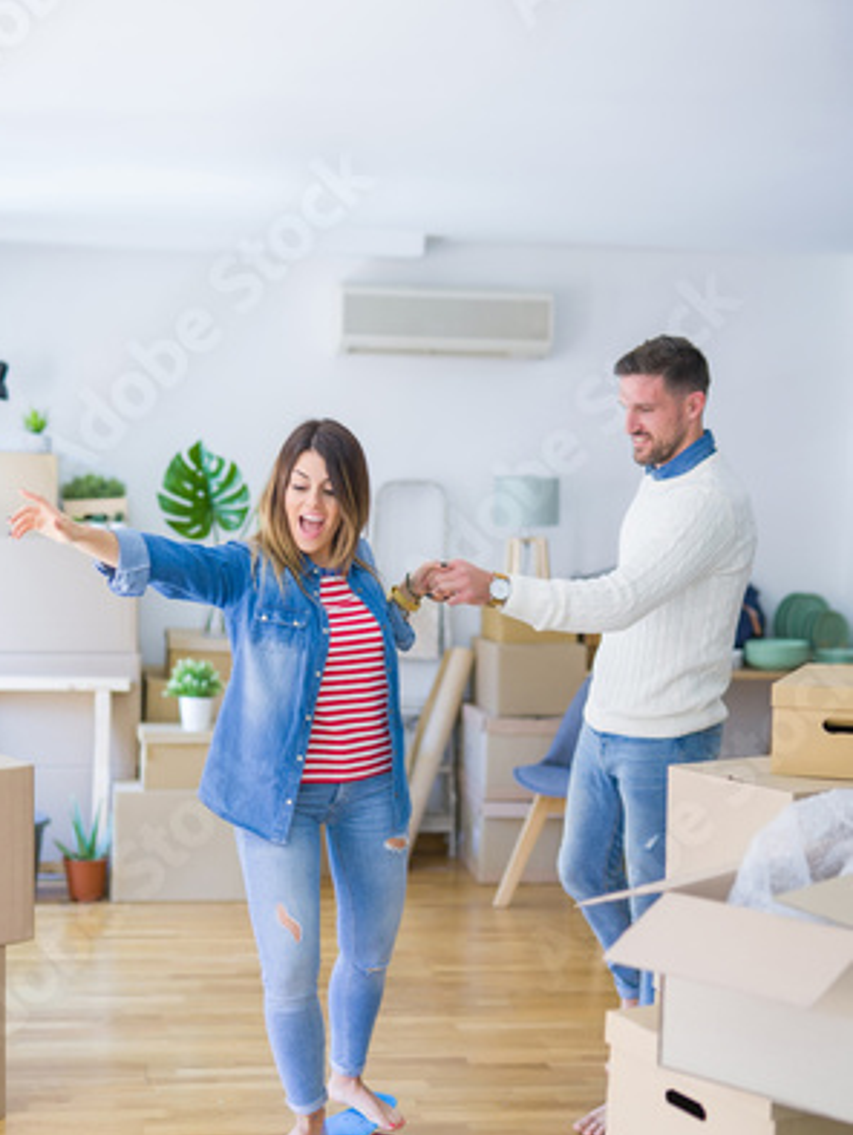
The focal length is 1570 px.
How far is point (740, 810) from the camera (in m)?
2.357
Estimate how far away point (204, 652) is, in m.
5.812
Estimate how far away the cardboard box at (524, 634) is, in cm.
564.8
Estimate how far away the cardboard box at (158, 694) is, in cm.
567.2
